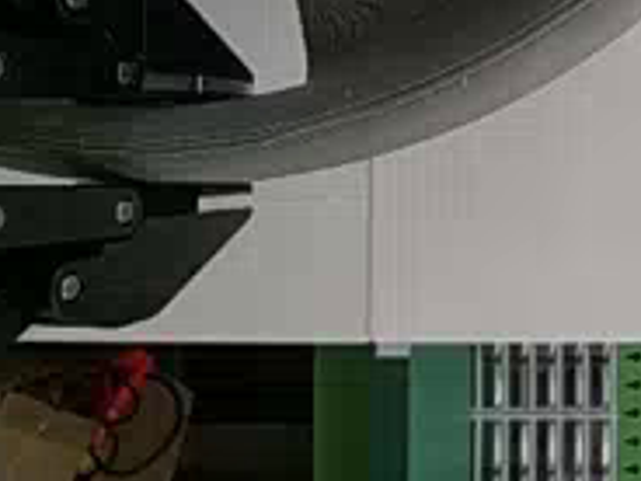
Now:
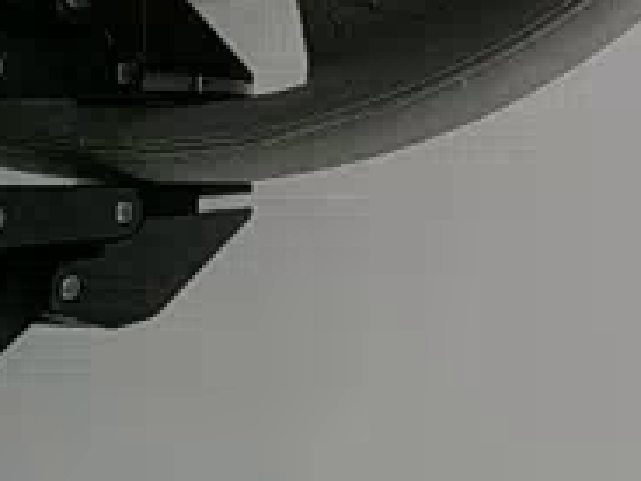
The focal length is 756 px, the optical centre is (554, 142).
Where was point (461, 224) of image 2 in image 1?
out of view
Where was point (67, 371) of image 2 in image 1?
[571, 194]
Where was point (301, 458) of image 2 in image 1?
out of view
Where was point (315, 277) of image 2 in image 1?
out of view
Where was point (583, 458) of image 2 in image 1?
out of view
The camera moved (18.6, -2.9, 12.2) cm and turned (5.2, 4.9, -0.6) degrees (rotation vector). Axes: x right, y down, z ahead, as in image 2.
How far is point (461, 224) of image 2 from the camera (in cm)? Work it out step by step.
In image 1: out of view, so can't triangulate
Depth: about 35.7 cm
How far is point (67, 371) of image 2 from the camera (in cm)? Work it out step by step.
In image 1: (571, 194)
Lens distortion: small
Without the rotation = (571, 194) rotated by (-5.2, -4.9, 0.6) degrees = (505, 264)
Parallax in x = 505 - 67 = 438 px
Pixels from centre = 505 - 554 = -49 px
Depth = (focal length * move right - pixels from centre * move ahead) / parallax = (756 * 18.6 - (-49) * 12.2) / 438 = (14061.6 - (-597.8)) / 438 = 14659.4 / 438 = 33.5 cm
